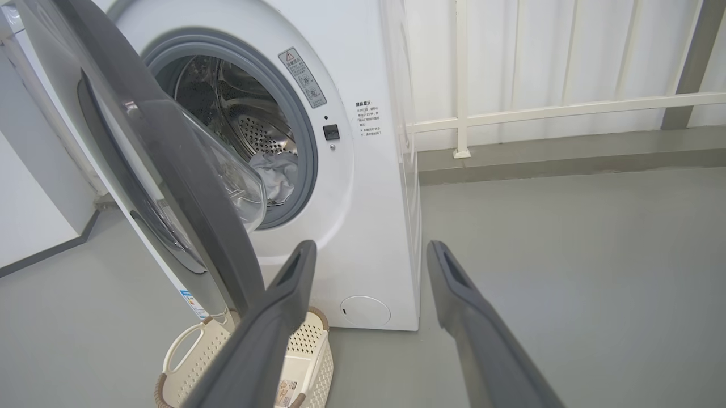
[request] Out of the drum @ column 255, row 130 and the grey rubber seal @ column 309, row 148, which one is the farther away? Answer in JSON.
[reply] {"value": "drum"}
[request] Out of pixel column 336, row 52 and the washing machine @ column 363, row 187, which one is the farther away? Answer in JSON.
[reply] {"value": "washing machine @ column 363, row 187"}
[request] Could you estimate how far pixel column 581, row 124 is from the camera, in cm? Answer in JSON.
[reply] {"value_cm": 107.7}
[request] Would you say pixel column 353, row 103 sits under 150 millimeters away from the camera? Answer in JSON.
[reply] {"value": false}
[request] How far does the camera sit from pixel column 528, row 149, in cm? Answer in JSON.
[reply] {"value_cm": 110.2}
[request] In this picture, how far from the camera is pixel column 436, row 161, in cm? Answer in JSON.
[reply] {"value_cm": 113.2}
